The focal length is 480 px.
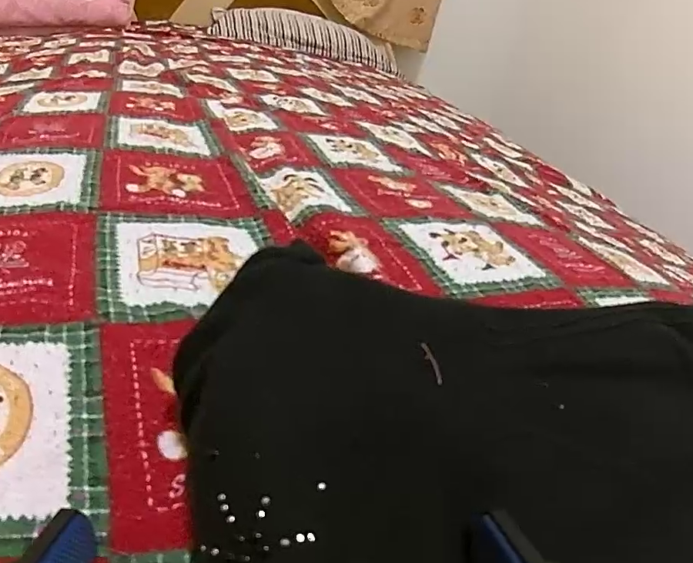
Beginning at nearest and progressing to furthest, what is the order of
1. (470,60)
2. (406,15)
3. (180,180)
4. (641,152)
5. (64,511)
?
(64,511) → (180,180) → (641,152) → (406,15) → (470,60)

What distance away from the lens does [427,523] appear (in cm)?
10.1

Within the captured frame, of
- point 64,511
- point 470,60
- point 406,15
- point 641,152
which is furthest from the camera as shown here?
point 470,60

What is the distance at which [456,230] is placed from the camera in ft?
1.010

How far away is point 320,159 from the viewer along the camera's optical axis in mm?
385

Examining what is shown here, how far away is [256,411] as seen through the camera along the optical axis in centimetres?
11.2

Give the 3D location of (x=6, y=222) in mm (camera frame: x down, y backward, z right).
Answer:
(-40, -197, -171)

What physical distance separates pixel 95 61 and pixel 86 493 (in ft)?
2.445

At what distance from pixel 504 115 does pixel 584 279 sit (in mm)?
1998

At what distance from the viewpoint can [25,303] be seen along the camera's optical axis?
155 millimetres

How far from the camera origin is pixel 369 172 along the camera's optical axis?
38.8cm

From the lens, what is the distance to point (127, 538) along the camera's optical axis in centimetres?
9.5

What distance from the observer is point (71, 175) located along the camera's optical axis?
0.828 ft

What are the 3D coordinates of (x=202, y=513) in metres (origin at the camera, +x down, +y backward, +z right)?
(0.052, -0.093, -0.032)

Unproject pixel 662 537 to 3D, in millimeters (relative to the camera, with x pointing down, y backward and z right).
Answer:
(74, -112, 108)

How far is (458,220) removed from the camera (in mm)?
328

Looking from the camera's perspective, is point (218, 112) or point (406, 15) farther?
point (406, 15)

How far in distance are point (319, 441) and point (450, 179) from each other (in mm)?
388

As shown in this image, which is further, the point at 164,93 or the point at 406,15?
the point at 406,15

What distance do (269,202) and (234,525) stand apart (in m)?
0.223

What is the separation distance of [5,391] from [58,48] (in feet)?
2.917

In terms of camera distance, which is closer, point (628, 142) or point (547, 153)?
point (628, 142)

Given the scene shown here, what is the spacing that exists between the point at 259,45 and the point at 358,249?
43.76 inches
